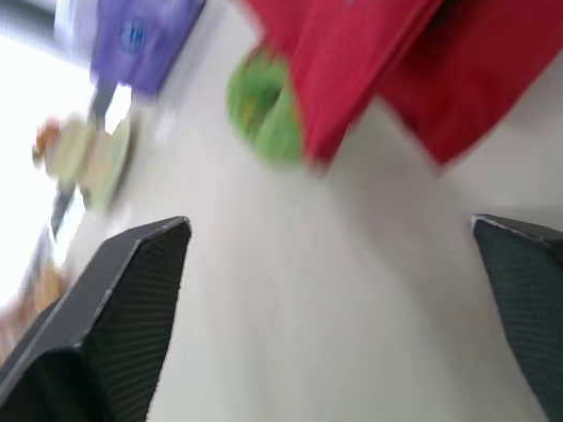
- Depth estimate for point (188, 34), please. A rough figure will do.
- 14 inches, roughly.
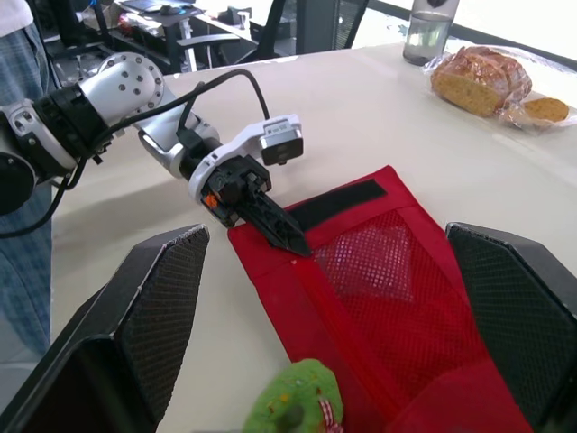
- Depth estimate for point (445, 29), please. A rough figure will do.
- 26 inches, roughly.
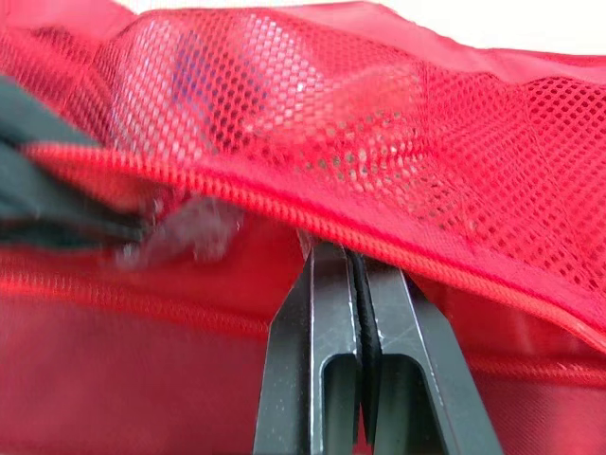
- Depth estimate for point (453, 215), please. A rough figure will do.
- 3 inches, roughly.
